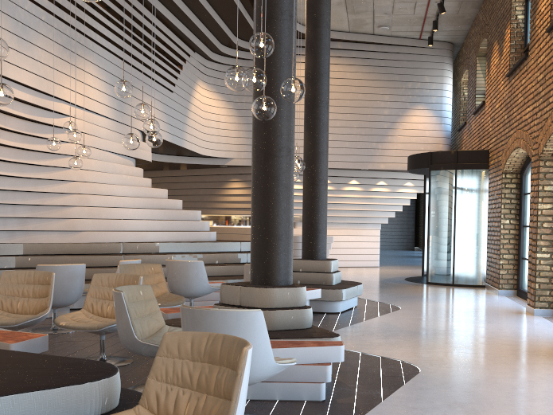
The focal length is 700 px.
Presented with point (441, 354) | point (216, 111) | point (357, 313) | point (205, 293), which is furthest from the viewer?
point (216, 111)

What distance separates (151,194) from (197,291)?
3424 mm

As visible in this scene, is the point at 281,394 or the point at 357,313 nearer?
the point at 281,394

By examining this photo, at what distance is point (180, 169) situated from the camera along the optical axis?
66.1 ft

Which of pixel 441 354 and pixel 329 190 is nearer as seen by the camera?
pixel 441 354

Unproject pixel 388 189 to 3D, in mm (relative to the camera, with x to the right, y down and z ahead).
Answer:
(3179, -513, 19802)

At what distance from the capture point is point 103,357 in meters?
6.18

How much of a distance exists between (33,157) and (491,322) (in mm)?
6482

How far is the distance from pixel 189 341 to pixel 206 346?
0.09 m

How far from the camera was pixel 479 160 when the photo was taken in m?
14.1

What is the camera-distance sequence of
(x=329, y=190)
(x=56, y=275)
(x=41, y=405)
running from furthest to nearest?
(x=329, y=190) > (x=56, y=275) > (x=41, y=405)

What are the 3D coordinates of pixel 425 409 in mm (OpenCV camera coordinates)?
(1012, 1370, 4659)

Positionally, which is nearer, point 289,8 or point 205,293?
point 289,8

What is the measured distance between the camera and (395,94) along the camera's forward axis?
18.7 meters

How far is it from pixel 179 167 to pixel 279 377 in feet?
49.4

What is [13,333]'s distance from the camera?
5.48 meters

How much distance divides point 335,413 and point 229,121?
14.2 meters

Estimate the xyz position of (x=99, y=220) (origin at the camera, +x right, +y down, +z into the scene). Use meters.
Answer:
(-2.65, 0.20, 10.63)

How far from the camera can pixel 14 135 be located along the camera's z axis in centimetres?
918

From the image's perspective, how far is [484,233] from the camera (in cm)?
1397

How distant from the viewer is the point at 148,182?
12.3 metres

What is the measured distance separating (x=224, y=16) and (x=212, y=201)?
18.7 feet

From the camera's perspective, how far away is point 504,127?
1238cm
